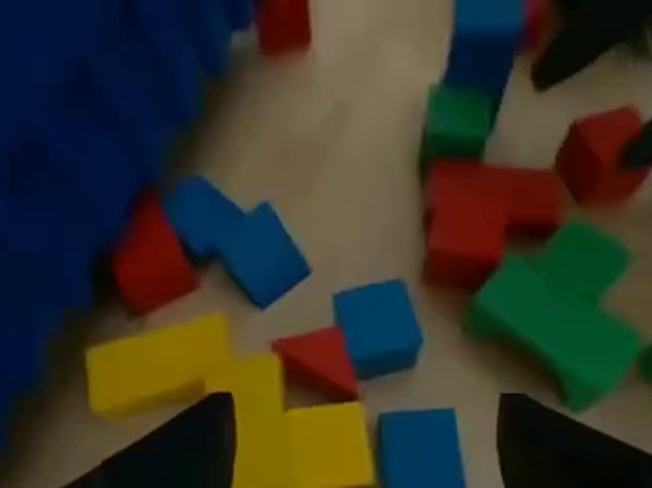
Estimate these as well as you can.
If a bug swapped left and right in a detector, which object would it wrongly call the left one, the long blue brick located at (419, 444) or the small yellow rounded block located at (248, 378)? the long blue brick
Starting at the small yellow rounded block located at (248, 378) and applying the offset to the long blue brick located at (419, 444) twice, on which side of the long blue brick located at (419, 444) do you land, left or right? right
